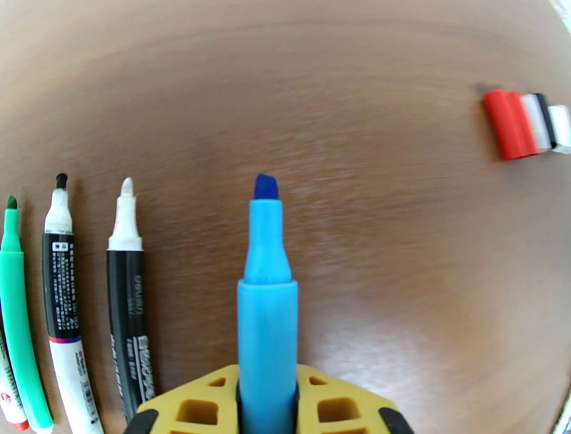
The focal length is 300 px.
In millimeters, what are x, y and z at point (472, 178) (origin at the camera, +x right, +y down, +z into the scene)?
(97, -23, 119)

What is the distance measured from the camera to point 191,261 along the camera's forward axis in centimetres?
10.8

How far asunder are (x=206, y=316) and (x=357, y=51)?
133 millimetres

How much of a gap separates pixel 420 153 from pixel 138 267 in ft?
0.401

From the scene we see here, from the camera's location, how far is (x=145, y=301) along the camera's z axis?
106 millimetres

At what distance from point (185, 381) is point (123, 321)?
0.118ft

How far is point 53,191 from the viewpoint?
99 mm

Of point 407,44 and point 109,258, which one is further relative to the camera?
point 407,44

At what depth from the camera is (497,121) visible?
11.4 cm

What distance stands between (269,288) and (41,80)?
0.536ft

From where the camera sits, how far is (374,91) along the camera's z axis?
118 millimetres

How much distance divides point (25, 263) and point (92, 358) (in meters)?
0.056

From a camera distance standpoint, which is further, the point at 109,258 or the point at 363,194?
the point at 363,194

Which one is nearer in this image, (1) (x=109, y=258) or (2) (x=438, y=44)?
(1) (x=109, y=258)

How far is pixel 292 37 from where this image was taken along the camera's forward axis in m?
0.118

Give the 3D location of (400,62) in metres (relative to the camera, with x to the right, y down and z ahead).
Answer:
(0.063, -0.080, 0.121)

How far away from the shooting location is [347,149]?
11.5 centimetres

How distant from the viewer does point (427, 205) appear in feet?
0.380

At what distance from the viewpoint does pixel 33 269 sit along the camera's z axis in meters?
0.103

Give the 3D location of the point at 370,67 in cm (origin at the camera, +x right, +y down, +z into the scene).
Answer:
(4.5, -7.3, 11.9)

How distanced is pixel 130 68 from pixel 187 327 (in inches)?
4.56
